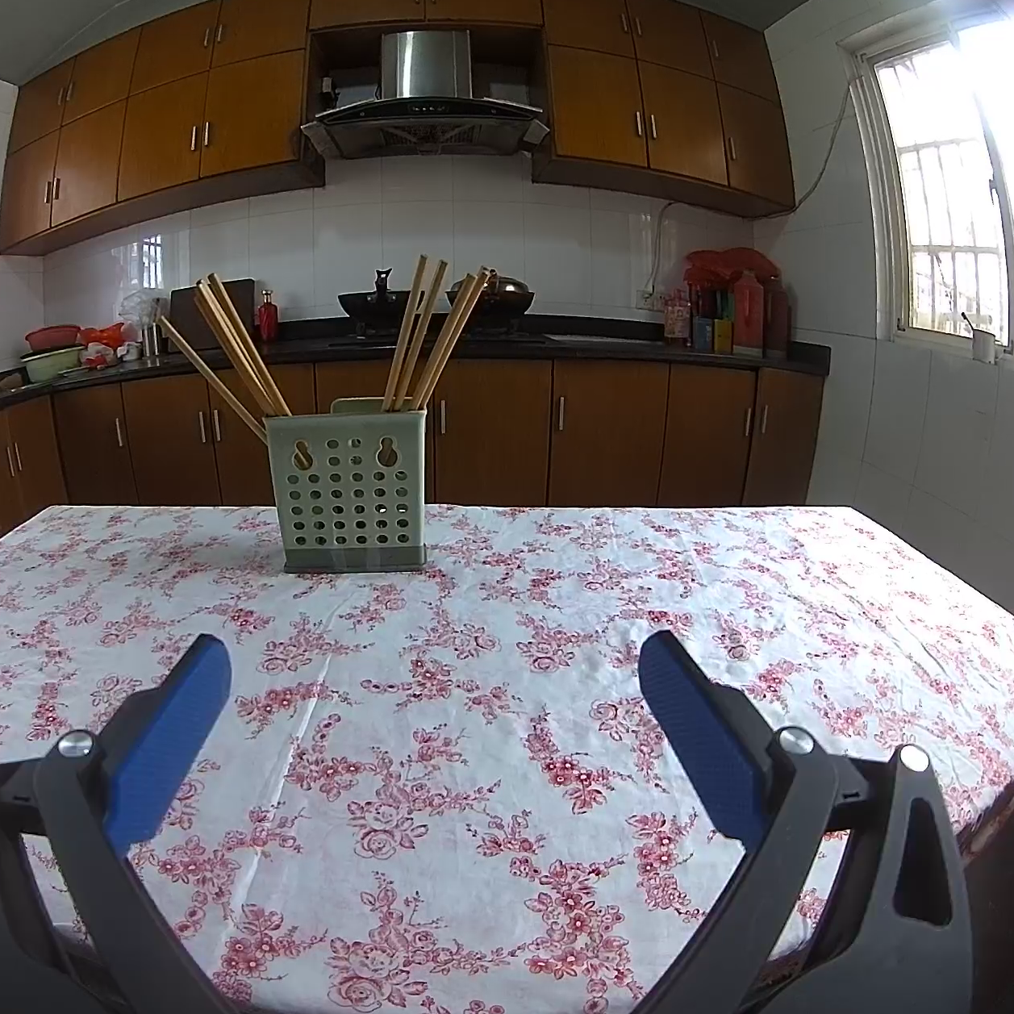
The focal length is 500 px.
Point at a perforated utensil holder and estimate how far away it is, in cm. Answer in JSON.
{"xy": [350, 465], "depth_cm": 39.4}
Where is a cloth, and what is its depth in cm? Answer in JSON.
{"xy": [436, 811], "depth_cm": 20.4}
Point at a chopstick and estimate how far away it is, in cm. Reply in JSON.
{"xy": [413, 298], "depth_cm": 31.6}
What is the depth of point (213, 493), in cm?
162.5
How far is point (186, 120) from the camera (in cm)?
130.1
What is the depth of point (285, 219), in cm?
180.1
